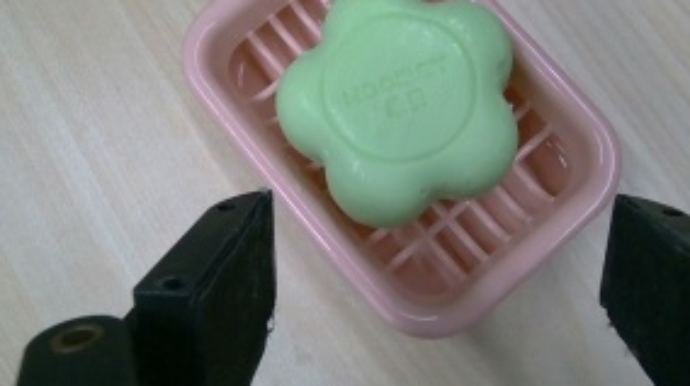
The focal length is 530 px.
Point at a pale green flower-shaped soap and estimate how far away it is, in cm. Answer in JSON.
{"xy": [394, 108], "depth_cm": 13.2}
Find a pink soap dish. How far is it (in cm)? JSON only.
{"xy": [433, 270], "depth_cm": 16.1}
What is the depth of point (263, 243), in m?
0.09
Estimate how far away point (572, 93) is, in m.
0.15
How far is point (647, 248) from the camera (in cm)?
8.5
